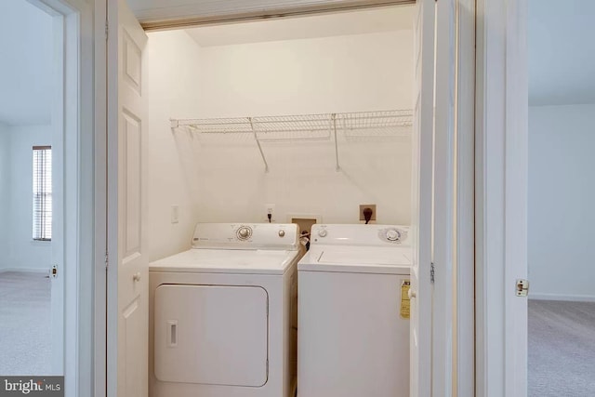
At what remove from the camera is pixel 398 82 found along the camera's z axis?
220 cm

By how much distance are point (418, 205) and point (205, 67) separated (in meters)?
2.25

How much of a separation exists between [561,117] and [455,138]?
3.75 meters

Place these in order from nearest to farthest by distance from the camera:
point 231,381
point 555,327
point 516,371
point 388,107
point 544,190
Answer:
point 516,371 < point 231,381 < point 388,107 < point 555,327 < point 544,190

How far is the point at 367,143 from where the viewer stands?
2.26 metres

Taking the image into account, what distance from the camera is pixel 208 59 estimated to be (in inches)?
96.1

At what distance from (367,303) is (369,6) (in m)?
1.43

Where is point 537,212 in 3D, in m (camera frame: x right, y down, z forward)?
(3.08, 0.18, 3.61)

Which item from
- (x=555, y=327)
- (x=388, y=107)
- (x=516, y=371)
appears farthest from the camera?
(x=555, y=327)

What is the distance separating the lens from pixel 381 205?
2.25 metres

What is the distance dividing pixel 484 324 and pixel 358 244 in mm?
1039

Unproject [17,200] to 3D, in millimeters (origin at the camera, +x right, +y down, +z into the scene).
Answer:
(-4902, 33, 4930)

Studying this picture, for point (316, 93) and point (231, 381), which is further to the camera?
point (316, 93)

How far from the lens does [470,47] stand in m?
1.04

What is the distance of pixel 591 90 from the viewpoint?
3.14 m

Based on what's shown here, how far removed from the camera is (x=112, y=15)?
3.71ft

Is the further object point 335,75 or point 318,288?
point 335,75

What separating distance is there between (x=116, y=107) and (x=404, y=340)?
5.59ft

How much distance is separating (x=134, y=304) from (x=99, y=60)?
3.50ft

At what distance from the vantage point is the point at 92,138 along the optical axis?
1.15m

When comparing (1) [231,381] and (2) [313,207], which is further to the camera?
(2) [313,207]

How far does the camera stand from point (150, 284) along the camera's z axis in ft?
5.15

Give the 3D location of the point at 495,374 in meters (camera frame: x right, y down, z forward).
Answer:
(0.71, 0.62, 1.00)
